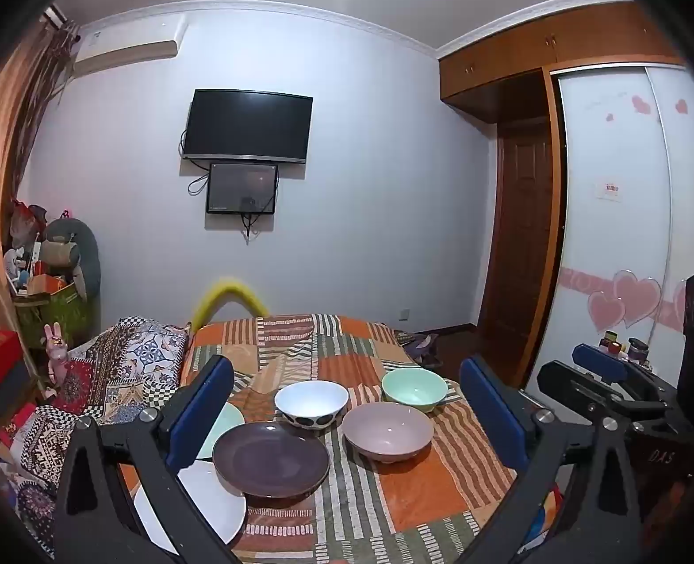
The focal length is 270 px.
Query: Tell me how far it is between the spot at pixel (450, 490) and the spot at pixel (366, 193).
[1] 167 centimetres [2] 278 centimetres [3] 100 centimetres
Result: [1]
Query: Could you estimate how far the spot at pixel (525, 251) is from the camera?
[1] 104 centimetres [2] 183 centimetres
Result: [2]
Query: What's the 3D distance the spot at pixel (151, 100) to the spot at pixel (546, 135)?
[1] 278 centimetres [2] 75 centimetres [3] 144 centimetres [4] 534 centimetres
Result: [1]
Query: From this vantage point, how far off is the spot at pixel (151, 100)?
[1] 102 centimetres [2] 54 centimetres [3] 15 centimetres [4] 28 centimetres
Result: [1]
